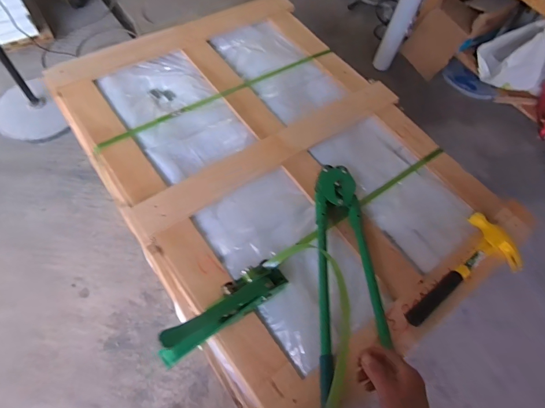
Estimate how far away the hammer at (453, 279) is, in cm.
75.8
